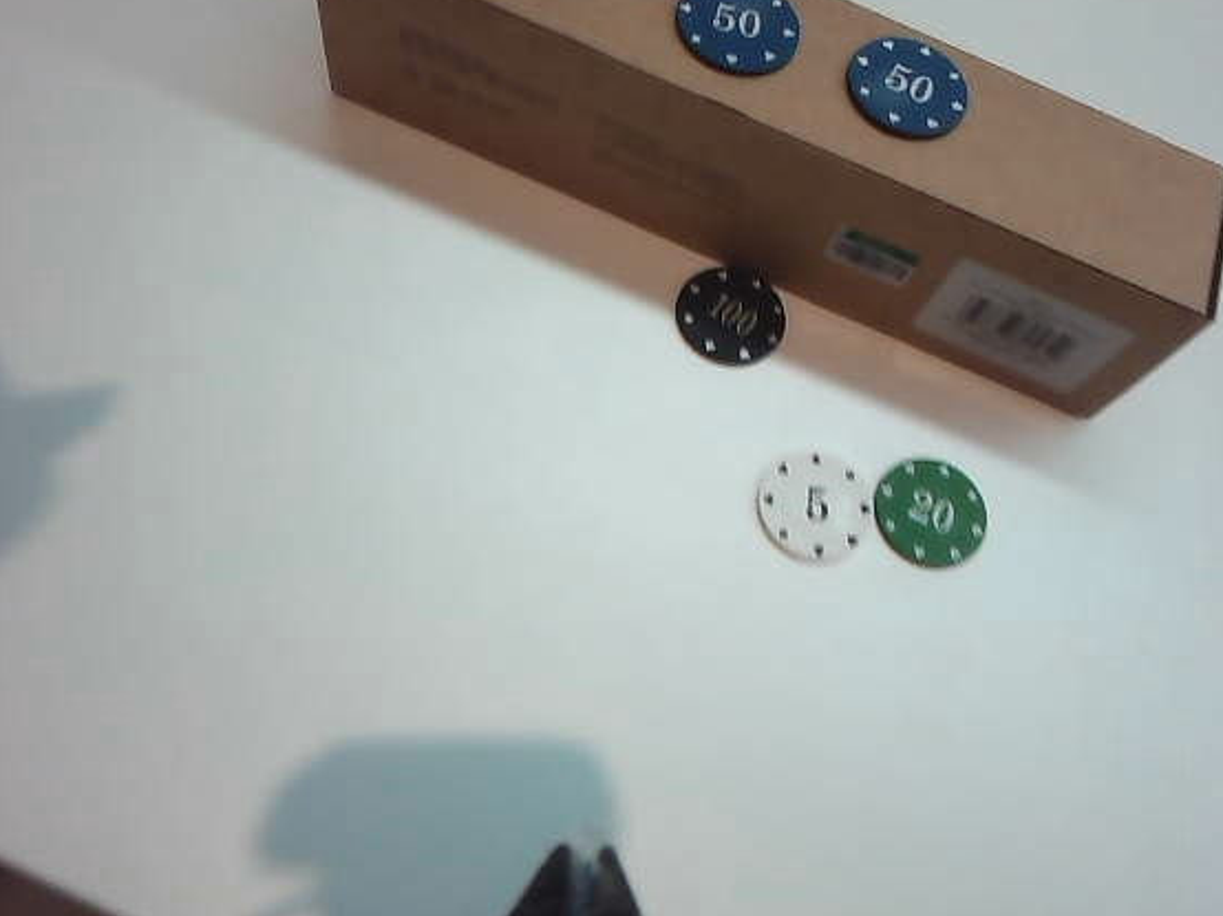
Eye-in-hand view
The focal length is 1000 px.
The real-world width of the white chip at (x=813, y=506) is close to 38 mm.
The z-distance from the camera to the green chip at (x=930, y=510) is 331 mm.
